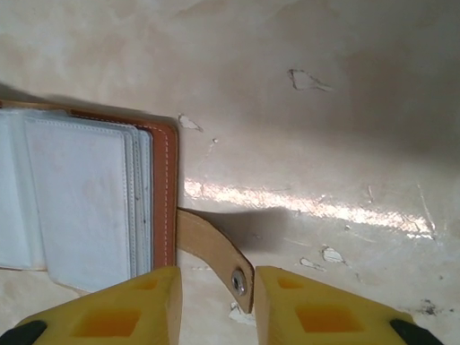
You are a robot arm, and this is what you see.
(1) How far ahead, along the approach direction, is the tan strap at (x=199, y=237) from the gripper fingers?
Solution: 62 mm
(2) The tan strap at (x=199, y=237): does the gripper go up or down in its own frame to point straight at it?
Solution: down
